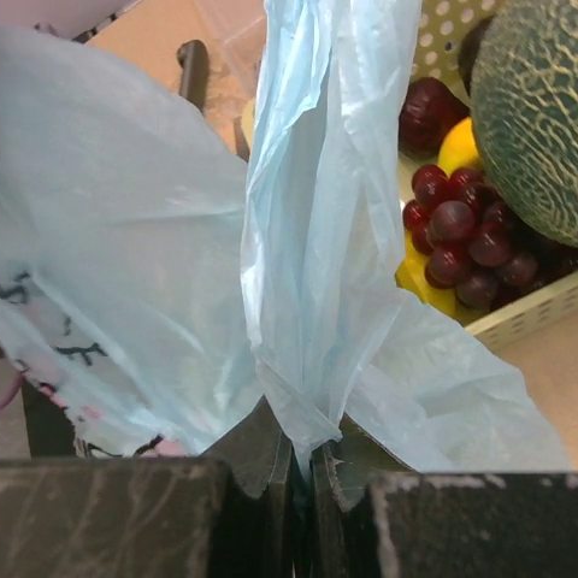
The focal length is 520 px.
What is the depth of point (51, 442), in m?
0.403
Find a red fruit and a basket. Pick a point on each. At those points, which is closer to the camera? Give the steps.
Red fruit: pixel (489, 243), depth: about 24.7 cm
Basket: pixel (432, 59), depth: about 36.0 cm
Depths: 24.7 < 36.0
Closer: red fruit
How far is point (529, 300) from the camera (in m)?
0.237
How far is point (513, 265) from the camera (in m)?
0.251
